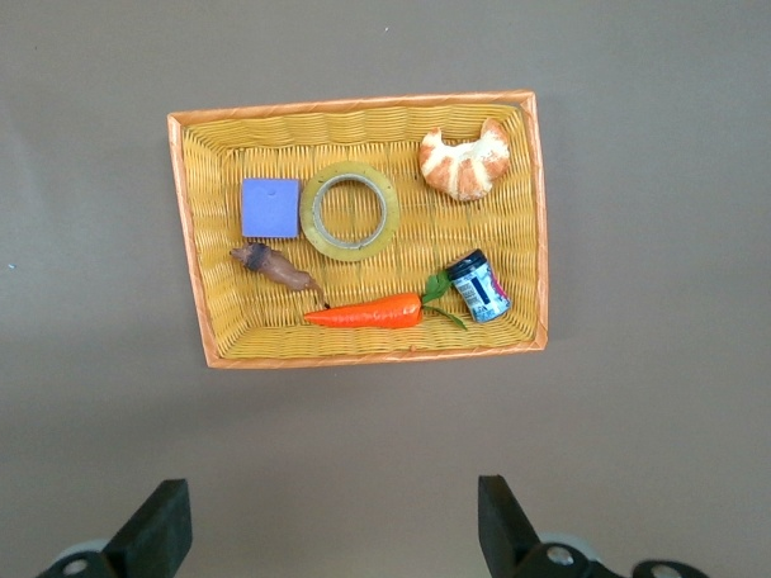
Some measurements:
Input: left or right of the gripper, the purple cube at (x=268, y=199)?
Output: left
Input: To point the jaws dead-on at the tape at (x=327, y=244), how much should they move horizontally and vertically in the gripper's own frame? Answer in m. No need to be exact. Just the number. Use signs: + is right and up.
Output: [-0.03, 0.08]
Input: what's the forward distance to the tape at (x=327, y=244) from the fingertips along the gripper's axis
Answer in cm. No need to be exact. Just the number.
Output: 41
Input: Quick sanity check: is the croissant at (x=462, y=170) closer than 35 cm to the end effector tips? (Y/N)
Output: N.
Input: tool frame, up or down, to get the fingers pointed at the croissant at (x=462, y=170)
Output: up
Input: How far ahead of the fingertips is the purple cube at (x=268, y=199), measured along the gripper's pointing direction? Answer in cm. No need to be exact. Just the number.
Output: 38
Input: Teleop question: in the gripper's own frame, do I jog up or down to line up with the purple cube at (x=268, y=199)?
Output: up
